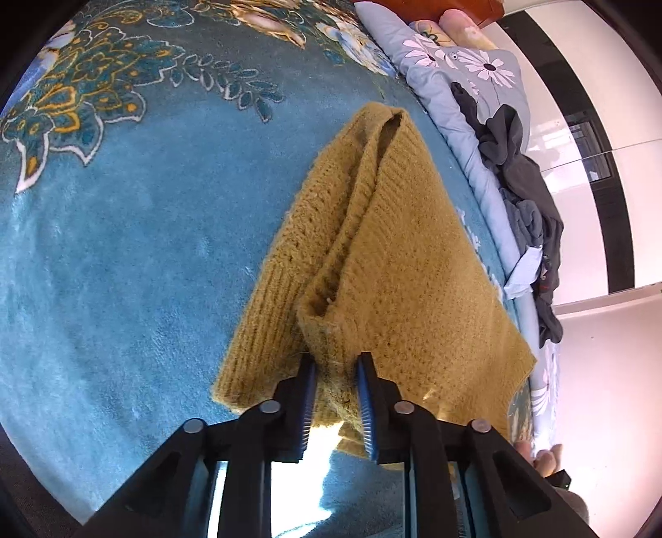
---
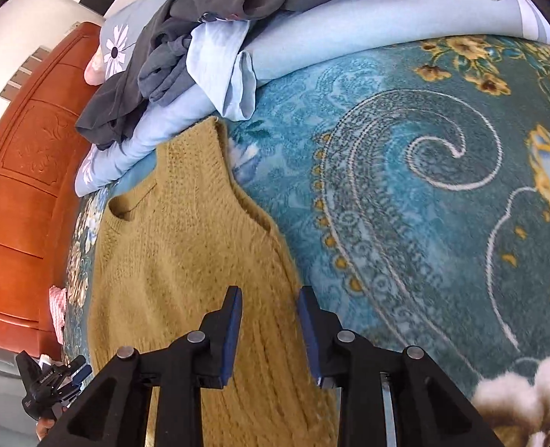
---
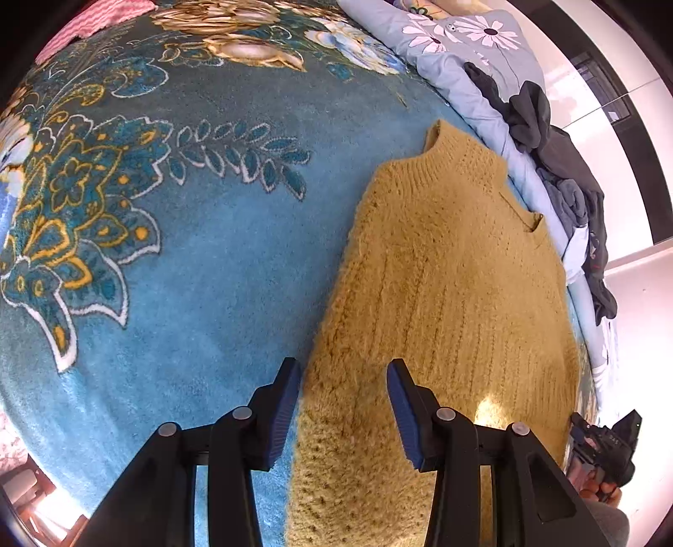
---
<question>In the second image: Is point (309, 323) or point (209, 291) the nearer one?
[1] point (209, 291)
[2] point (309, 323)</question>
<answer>2</answer>
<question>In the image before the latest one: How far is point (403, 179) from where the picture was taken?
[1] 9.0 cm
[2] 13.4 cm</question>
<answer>2</answer>
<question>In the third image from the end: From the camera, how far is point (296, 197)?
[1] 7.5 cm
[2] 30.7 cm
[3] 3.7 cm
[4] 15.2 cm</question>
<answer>4</answer>
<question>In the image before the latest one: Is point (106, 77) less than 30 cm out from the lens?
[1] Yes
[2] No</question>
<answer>2</answer>
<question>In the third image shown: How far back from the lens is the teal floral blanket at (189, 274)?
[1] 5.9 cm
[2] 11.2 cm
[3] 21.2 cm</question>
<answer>2</answer>
